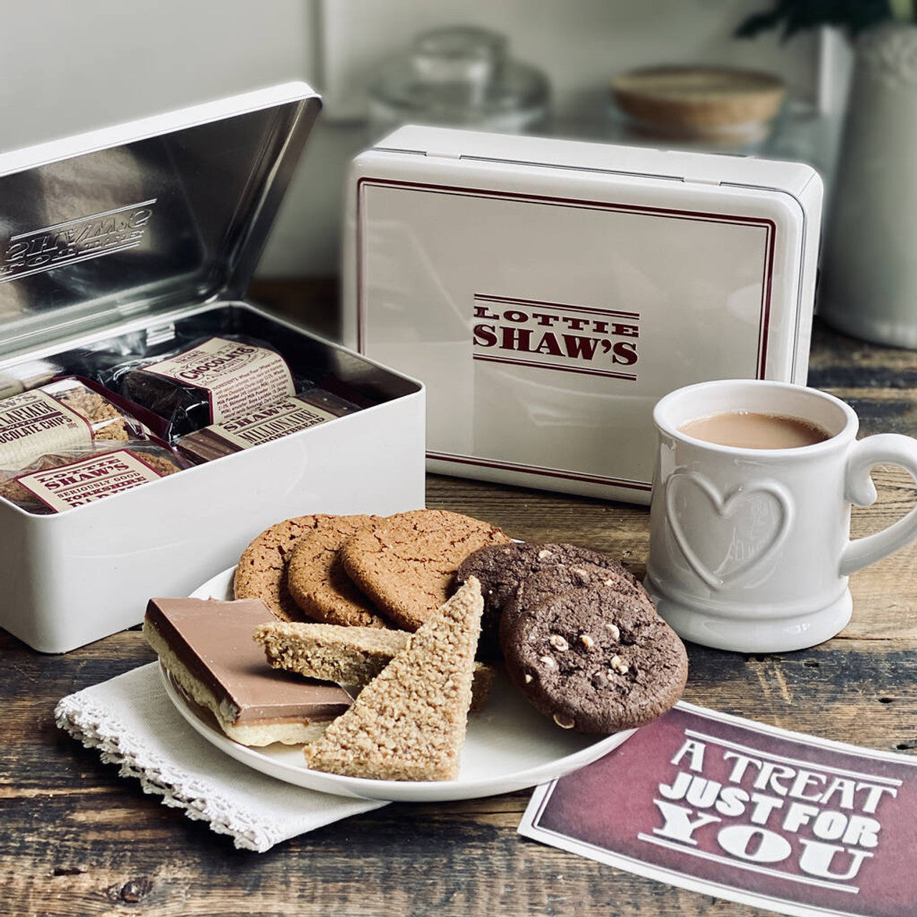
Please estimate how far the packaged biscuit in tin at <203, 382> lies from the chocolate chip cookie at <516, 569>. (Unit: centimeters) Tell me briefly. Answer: Just about 23.1 cm.
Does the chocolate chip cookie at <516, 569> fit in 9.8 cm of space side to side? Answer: yep
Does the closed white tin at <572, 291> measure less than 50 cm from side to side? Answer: yep
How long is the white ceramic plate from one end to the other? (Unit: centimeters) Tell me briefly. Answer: around 18.2 cm
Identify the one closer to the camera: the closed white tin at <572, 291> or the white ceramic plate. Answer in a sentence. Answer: It's the white ceramic plate.
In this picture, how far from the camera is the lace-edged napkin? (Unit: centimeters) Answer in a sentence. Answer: It's about 79.6 cm away.
